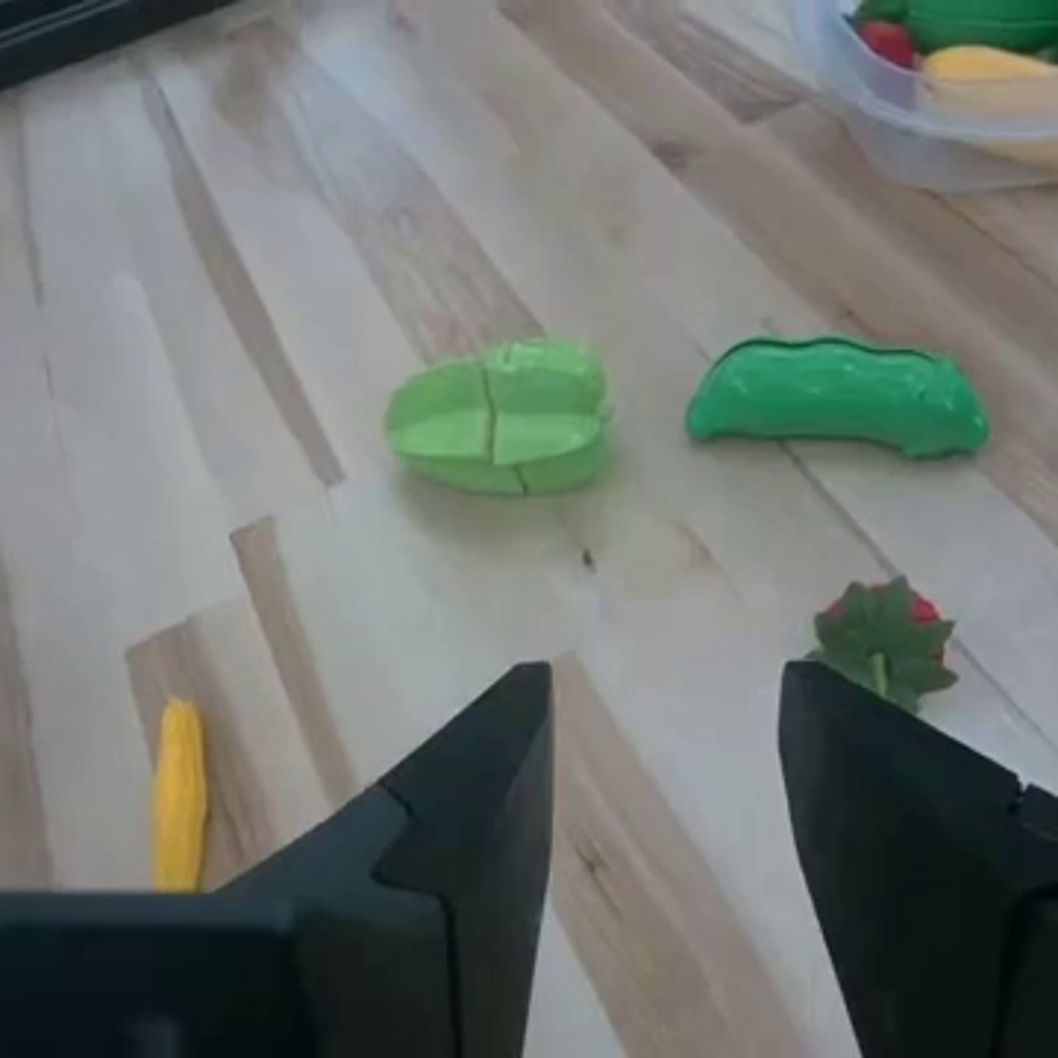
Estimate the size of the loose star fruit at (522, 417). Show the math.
True size ≈ 7.2 cm
Opposite edges: (386, 417), (606, 417)
Size in the image = 606 - 386 = 220 px
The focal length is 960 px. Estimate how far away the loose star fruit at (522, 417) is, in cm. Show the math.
Distance = focal length × true size / size in the image = 960 × 7.2 / 220 = 31.4 cm
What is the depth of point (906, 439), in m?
0.30
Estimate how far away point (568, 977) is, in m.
0.23
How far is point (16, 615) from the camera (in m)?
0.32
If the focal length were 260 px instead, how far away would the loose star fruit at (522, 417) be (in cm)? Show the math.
Distance = focal length × true size / size in the image = 260 × 7.2 / 220 = 8.5 cm
